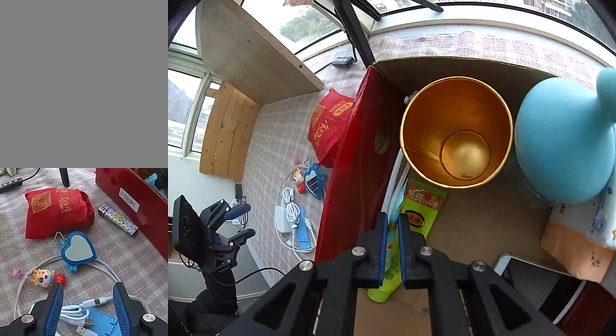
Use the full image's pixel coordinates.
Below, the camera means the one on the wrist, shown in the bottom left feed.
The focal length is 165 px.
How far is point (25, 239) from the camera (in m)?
0.274
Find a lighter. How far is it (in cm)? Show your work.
Position in the image: (118, 220)
Opposite edges: (99, 207), (136, 232)
Span in pixels = sqrt((136 - 99)^2 + (232 - 207)^2) = 45 px
True span: about 8.3 cm
Depth = focal length * true span / span in pixels = 165 * 8.3 / 45 = 30.4 cm
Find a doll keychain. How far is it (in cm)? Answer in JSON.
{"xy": [44, 277], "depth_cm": 22.0}
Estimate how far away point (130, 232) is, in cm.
27.9
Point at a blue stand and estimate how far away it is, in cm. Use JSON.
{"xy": [104, 327], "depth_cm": 20.1}
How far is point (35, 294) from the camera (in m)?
0.226
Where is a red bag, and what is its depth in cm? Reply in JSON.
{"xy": [56, 212], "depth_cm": 25.5}
